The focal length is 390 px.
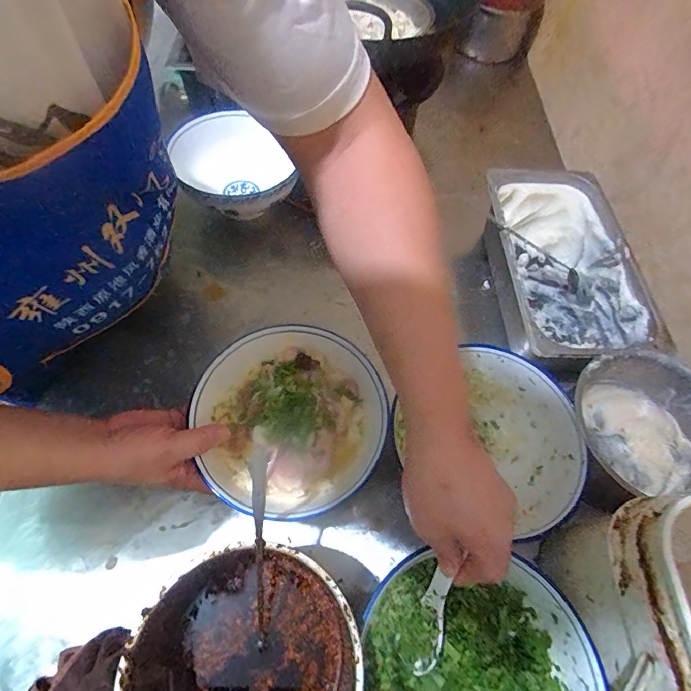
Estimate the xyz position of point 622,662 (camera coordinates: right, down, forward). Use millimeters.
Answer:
(216, 247, 303)

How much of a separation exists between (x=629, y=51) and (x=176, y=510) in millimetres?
957

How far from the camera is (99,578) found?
1.380 ft

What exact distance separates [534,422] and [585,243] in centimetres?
31.6

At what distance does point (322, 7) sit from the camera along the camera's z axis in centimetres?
23.1

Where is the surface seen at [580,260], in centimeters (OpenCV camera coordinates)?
(36.4, -13.1, 60.3)

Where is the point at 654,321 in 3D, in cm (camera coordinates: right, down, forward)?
(37.5, -2.9, 47.2)

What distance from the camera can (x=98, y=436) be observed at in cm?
35.1

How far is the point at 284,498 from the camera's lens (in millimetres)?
404

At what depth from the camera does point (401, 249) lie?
287 millimetres

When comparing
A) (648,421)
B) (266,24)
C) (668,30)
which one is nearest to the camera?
(266,24)

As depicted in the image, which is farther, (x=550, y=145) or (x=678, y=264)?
(x=550, y=145)

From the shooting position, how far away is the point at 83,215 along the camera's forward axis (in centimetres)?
28.9

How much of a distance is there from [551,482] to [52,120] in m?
0.509

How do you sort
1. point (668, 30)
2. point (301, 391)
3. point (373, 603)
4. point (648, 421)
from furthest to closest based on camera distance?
point (668, 30)
point (648, 421)
point (301, 391)
point (373, 603)

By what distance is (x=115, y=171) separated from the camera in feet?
0.971

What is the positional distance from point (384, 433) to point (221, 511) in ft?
0.687

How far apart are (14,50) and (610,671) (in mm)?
546

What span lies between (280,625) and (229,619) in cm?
4.9

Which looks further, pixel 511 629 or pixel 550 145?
pixel 550 145

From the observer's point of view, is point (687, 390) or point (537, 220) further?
point (537, 220)

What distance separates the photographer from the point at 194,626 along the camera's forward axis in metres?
0.361

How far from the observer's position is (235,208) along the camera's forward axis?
564mm
